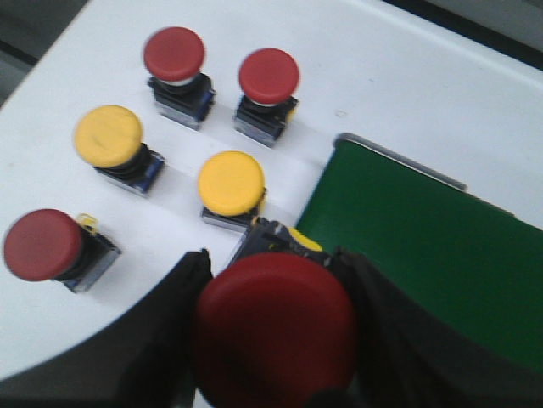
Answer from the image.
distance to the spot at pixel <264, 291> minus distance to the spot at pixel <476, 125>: -24.0 centimetres
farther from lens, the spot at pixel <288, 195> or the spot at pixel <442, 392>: the spot at pixel <288, 195>
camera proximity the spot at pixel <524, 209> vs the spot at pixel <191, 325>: the spot at pixel <191, 325>
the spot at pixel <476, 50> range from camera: 35.8 centimetres
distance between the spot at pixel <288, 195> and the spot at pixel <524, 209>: 17.9 centimetres
